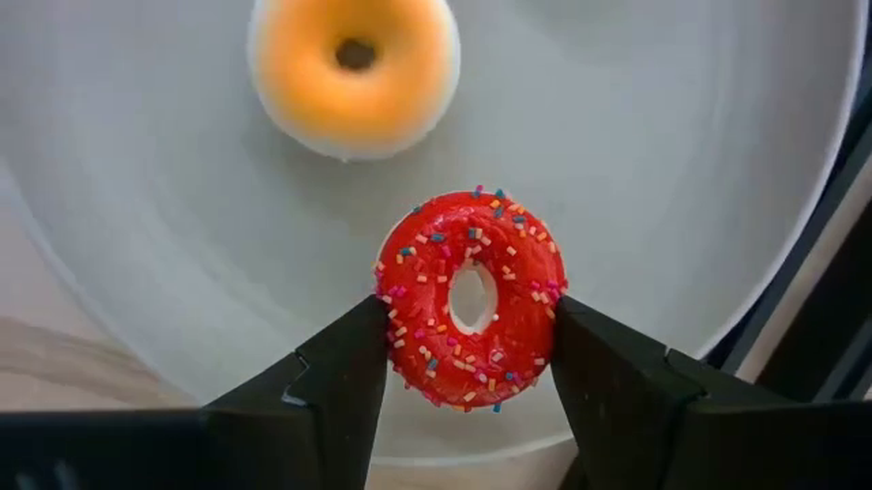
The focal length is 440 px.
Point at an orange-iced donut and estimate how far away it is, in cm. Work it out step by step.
Position in the image: (356, 59)
Edge pixels: (254, 79), (457, 79)
Size in the image = 457 - 254 = 203 px
True size ≈ 4.7 cm
Distance from the camera = focal length * true size / size in the image = 440 * 4.7 / 203 = 10.2 cm
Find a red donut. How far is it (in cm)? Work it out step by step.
Position in the image: (470, 230)
Edge pixels: (450, 193), (499, 408)
Size in the image = sqrt((499 - 450)^2 + (408 - 193)^2) = 221 px
True size ≈ 5.0 cm
Distance from the camera = focal length * true size / size in the image = 440 * 5.0 / 221 = 10.0 cm
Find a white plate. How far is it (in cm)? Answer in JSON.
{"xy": [649, 113], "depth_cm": 12.5}
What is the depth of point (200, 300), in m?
0.113
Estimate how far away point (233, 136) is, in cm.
11.3
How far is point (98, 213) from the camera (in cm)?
10.2
